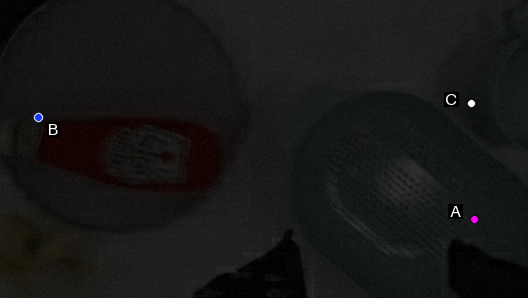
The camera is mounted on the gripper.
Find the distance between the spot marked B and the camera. 54.9 centimeters
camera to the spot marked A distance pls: 52.4 centimeters
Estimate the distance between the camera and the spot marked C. 56.0 centimeters
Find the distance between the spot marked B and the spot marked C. 43.8 centimeters
